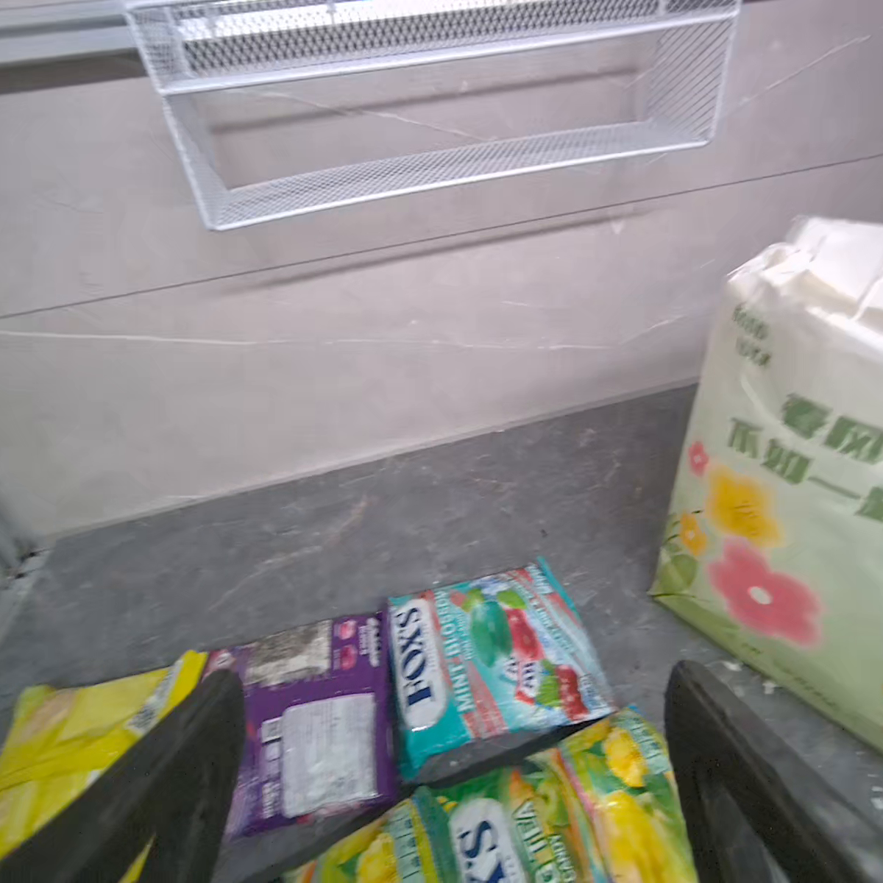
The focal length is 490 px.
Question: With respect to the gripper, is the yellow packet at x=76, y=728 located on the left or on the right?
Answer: Left, judging by the image.

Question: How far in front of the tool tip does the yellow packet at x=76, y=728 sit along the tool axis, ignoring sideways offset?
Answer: It's 0.143m.

